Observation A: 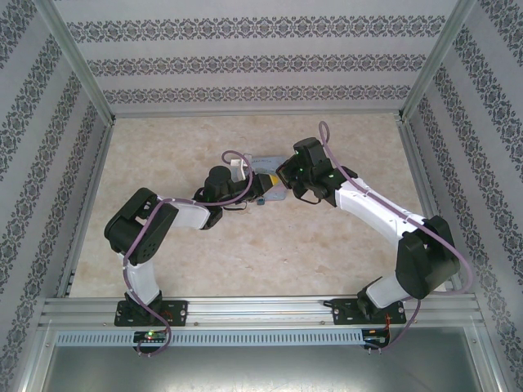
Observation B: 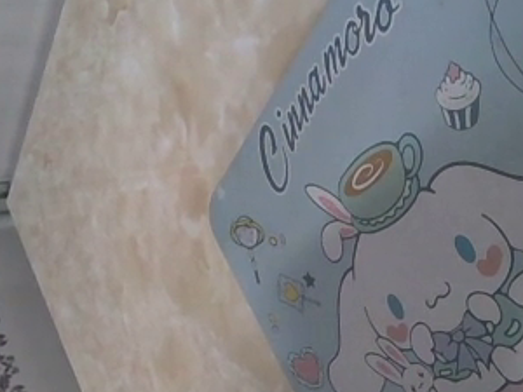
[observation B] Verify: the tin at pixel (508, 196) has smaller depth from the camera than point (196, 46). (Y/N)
Y
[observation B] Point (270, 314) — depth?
25.8 centimeters
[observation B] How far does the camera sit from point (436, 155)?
18.0 centimeters
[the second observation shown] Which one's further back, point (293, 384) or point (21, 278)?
point (21, 278)
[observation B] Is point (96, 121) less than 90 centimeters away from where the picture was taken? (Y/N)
Y
